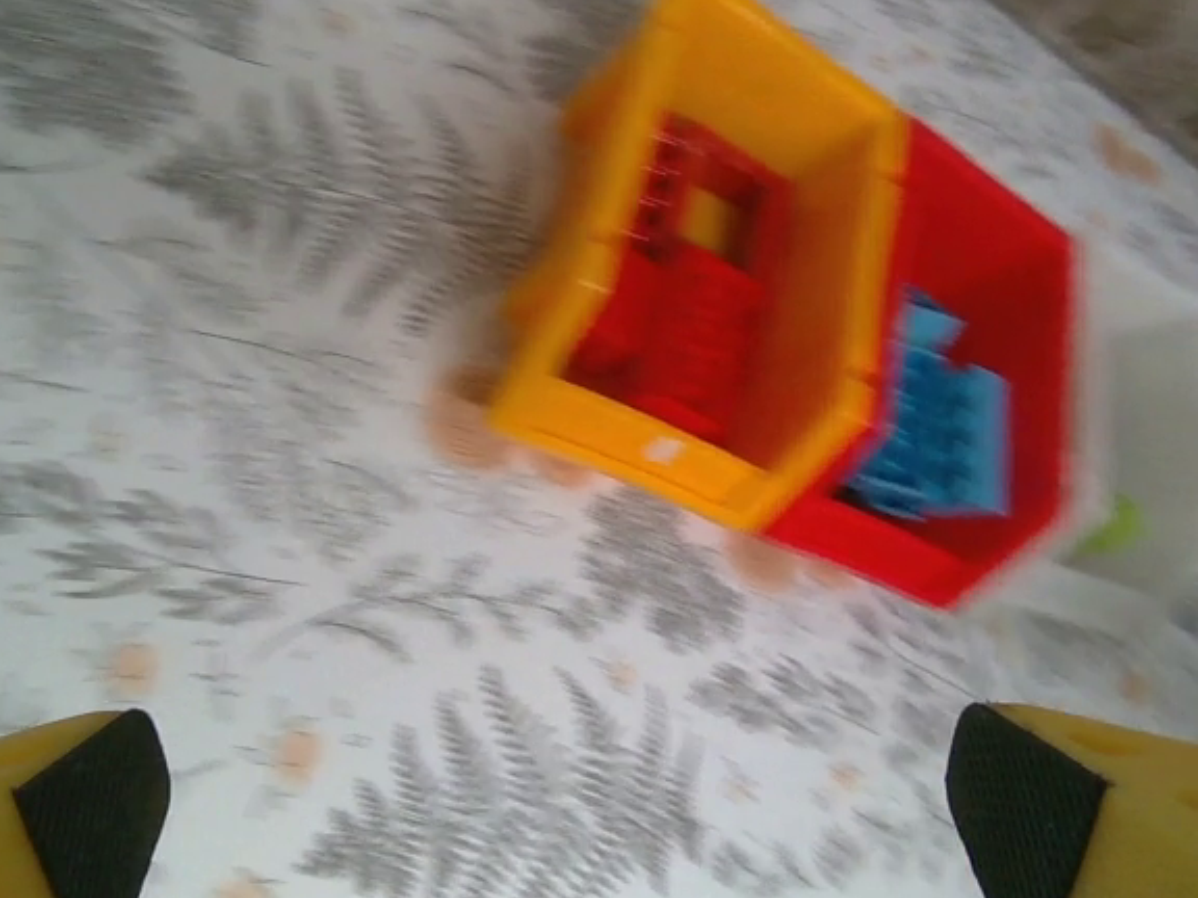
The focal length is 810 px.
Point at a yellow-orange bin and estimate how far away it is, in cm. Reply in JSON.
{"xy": [710, 59], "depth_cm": 31.1}
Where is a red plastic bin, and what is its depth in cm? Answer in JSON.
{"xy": [974, 246], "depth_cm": 38.3}
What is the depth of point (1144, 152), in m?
0.58
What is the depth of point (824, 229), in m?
0.33
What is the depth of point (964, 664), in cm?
41.0
